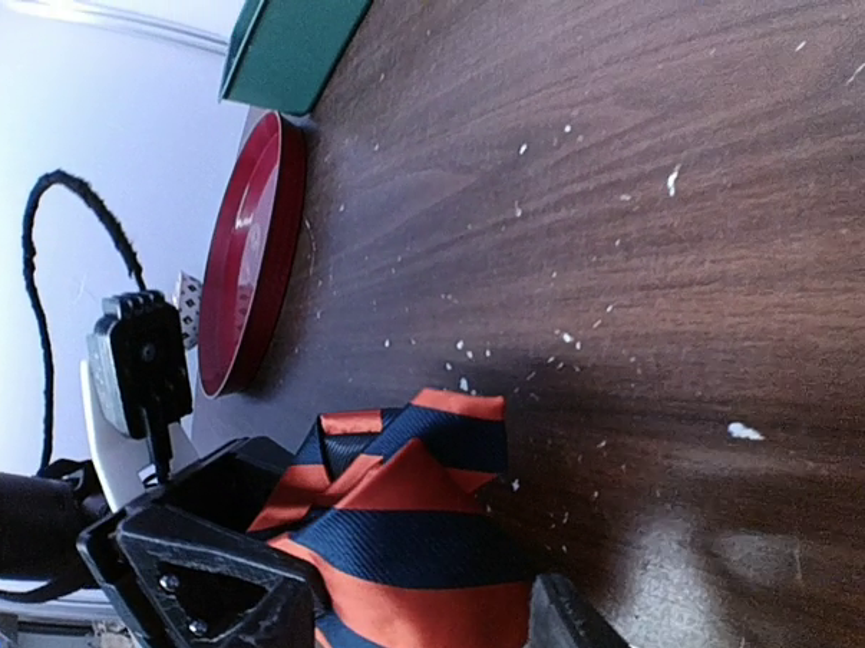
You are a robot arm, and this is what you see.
<question>From the fingertips, how far forward (along the gripper axis) is the green divided tray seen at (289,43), in centimetres? Roughly is fine. Just the number.</question>
<answer>34</answer>
<question>sideways + vertical offset from gripper axis to the green divided tray
Use centimetres. Roughly is fine. Just the number. Count right and down as positive.</question>
<answer>[-10, -17]</answer>
